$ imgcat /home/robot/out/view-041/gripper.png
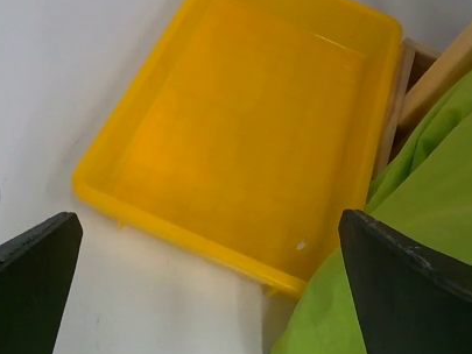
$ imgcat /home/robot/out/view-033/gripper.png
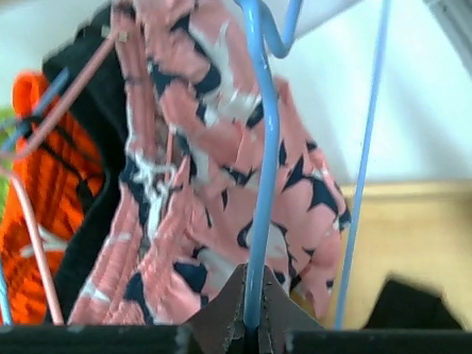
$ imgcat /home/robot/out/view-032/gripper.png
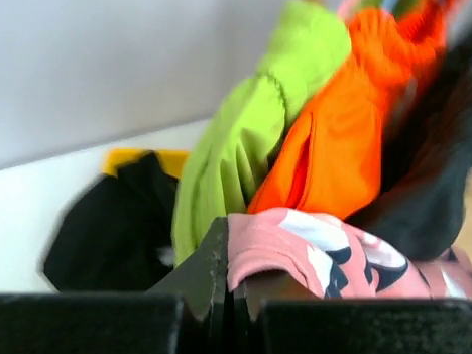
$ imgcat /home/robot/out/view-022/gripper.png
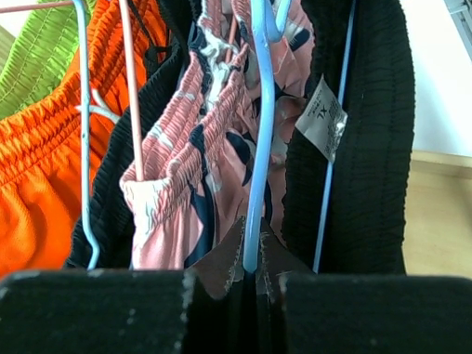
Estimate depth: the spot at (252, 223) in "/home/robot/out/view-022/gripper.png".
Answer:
about 0.12 m
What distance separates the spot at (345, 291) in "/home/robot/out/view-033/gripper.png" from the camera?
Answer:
about 0.57 m
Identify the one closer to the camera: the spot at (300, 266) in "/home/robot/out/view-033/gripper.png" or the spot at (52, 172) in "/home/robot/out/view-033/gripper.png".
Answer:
the spot at (52, 172) in "/home/robot/out/view-033/gripper.png"
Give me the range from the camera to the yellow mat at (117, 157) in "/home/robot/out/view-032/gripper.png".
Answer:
about 0.70 m
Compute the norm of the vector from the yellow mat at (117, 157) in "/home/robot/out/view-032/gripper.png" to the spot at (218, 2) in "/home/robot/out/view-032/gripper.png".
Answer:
about 0.32 m
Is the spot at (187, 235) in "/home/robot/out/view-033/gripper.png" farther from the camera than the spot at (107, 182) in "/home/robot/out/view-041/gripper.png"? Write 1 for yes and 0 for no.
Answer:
0
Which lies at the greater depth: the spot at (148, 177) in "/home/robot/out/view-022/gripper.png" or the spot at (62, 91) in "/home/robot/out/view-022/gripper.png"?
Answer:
the spot at (62, 91) in "/home/robot/out/view-022/gripper.png"
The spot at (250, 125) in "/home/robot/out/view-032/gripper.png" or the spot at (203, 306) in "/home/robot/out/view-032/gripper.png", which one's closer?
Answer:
the spot at (203, 306) in "/home/robot/out/view-032/gripper.png"
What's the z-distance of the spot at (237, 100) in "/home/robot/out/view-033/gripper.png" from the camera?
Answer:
about 0.39 m
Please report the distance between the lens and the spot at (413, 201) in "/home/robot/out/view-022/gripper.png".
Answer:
about 0.55 m
